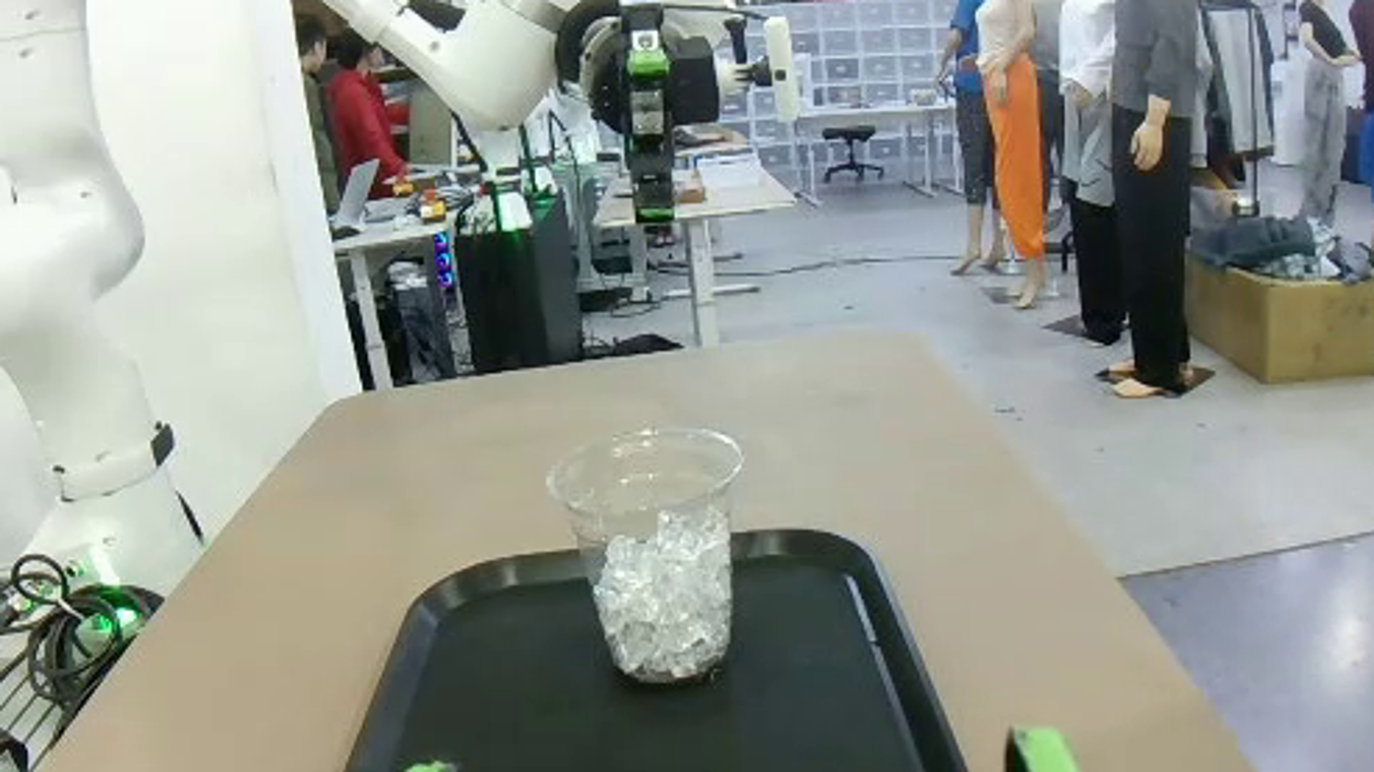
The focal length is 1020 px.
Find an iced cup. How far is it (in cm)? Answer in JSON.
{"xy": [667, 567], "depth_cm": 42.9}
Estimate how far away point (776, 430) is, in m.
0.741
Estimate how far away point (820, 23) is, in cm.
536.5
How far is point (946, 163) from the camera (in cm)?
572.9
